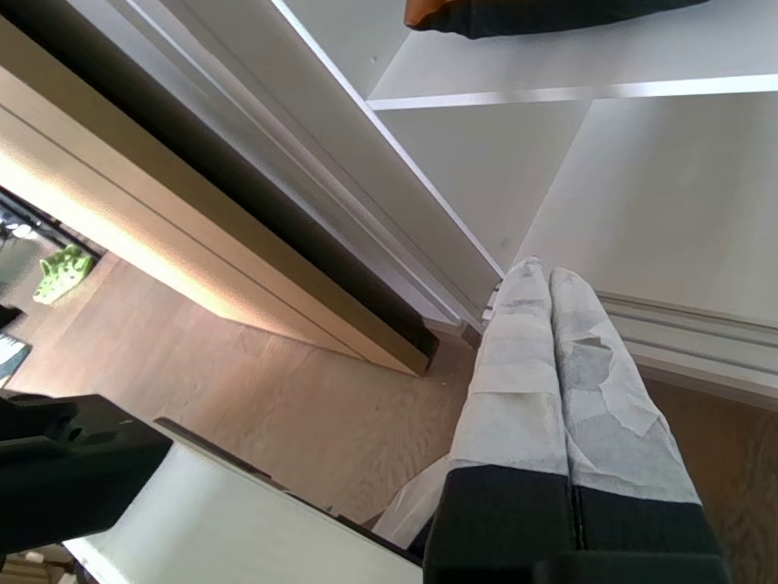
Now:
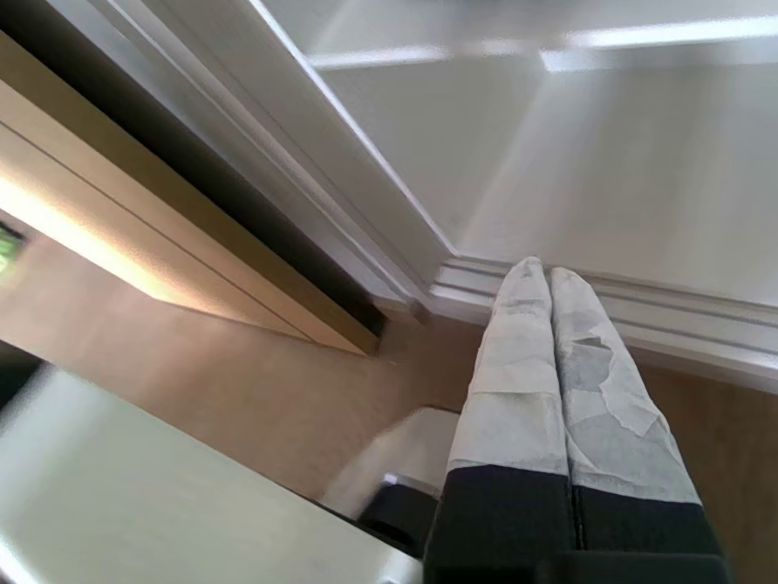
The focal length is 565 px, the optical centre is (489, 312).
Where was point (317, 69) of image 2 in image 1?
[375, 110]
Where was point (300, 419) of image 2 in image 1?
[354, 436]
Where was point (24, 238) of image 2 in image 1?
[97, 255]
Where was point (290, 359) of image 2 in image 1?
[345, 377]
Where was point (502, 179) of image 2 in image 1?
[550, 203]
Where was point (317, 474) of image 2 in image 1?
[371, 490]
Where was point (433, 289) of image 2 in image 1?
[483, 313]
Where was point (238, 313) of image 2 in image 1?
[295, 332]
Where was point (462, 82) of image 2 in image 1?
[511, 111]
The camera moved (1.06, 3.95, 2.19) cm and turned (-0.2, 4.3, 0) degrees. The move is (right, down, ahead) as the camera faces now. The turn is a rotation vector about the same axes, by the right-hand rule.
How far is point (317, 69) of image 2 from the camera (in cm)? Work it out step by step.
Match in image 1: (375, 110)
Lens distortion: small
Without the rotation = (375, 110) rotated by (0.2, -4.3, 0) degrees = (330, 104)
Parallax in y = 104 - 69 = 35 px
Pixels from centre = 104 - 312 = -208 px
Depth = (focal length · move down - pixels from centre · move ahead) / parallax = (565 · 3.95 - (-208) · 2.19) / 35 = (2231.75 - (-455.52)) / 35 = 2687.27 / 35 = 76.8 cm
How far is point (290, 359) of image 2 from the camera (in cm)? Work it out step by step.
Match in image 1: (345, 377)
Lens distortion: small
Without the rotation = (345, 377) rotated by (0.2, -4.3, 0) degrees = (299, 376)
Parallax in y = 376 - 359 = 17 px
Pixels from centre = 376 - 312 = 64 px
Depth = (focal length · move down - pixels from centre · move ahead) / parallax = (565 · 3.95 - 64 · 2.19) / 17 = (2231.75 - 140.16) / 17 = 2091.59 / 17 = 123.0 cm
